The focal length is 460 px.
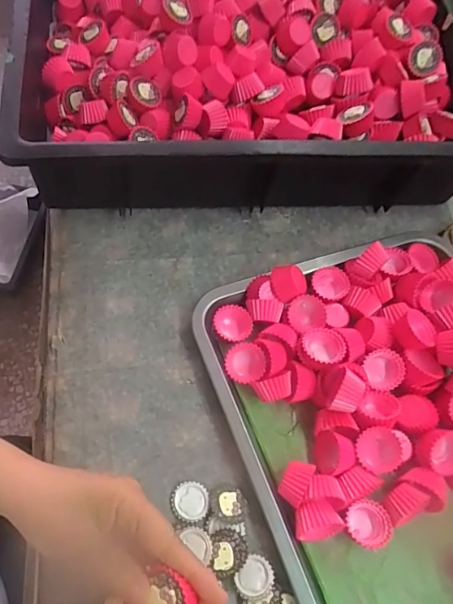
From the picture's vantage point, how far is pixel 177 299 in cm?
41.8

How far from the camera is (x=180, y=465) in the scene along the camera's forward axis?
0.35 meters

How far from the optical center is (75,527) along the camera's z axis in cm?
25.4

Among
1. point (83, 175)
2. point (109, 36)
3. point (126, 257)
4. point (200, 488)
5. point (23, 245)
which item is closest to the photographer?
point (200, 488)

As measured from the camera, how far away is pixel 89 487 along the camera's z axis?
0.26 metres

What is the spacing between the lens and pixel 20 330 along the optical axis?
44.14 inches

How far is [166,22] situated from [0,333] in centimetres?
91.6

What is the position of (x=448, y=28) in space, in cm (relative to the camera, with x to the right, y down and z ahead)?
(21.8, -27.4, 50.3)

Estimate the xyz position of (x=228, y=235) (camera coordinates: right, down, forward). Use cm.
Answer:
(0.0, -6.5, 45.7)

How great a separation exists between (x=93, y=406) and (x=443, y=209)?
396mm

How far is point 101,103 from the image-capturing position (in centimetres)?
43.4

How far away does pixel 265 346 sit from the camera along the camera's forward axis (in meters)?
0.38

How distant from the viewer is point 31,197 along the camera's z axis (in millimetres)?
1191

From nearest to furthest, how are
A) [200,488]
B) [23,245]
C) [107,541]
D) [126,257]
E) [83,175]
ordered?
[107,541] < [200,488] < [83,175] < [126,257] < [23,245]

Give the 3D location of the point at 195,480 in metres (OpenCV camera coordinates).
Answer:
(-0.025, 0.136, 0.350)

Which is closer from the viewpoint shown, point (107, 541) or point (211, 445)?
point (107, 541)

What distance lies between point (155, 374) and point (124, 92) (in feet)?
0.89

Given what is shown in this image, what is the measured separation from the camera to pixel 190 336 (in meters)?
0.40

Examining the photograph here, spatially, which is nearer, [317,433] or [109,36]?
[317,433]

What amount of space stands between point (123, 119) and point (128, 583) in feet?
1.25

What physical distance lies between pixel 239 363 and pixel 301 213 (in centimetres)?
17.7

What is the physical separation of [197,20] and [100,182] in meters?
0.19
